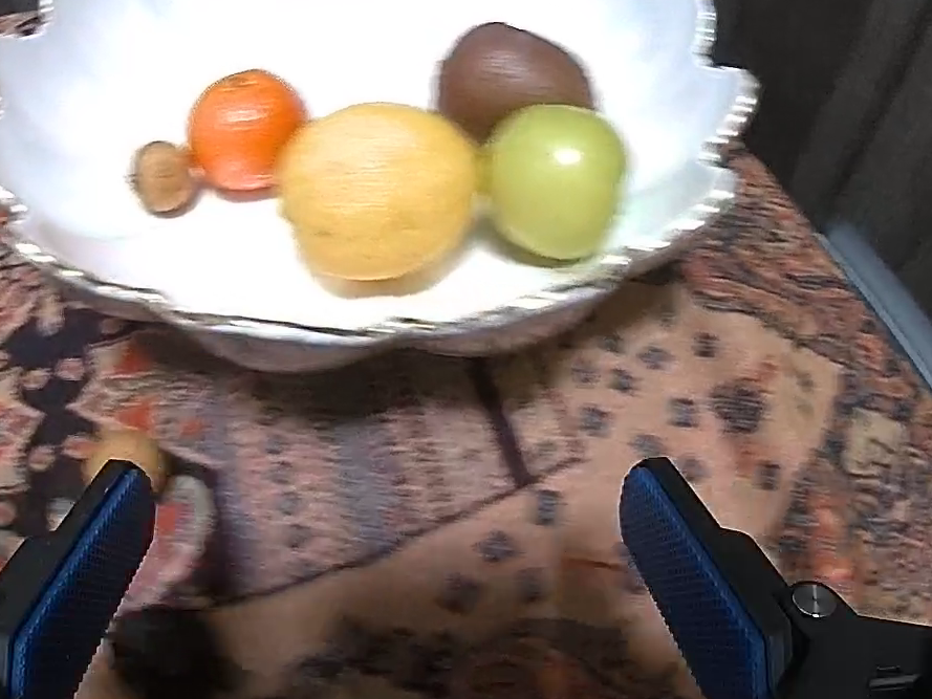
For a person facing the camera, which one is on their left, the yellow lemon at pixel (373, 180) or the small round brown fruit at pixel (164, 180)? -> the yellow lemon
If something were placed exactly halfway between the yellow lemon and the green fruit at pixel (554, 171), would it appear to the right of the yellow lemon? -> yes
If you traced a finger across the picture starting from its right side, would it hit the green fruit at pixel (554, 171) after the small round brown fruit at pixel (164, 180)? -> no
